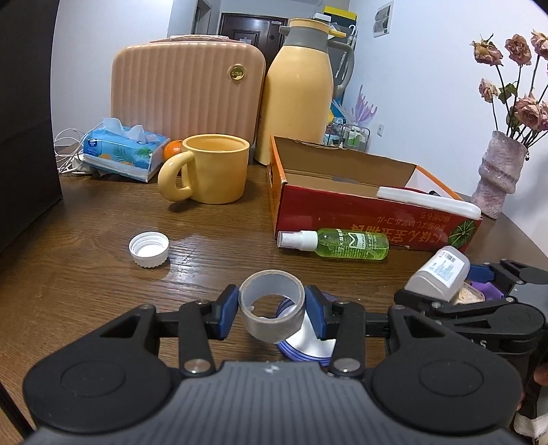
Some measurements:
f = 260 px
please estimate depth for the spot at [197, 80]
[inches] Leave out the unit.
15.3
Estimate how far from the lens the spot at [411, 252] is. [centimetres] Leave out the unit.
31.9
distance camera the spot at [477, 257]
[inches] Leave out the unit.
13.4
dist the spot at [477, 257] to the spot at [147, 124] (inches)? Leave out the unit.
25.9
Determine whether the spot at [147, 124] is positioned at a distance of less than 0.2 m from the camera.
No.
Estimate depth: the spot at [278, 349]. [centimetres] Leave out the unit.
17.9
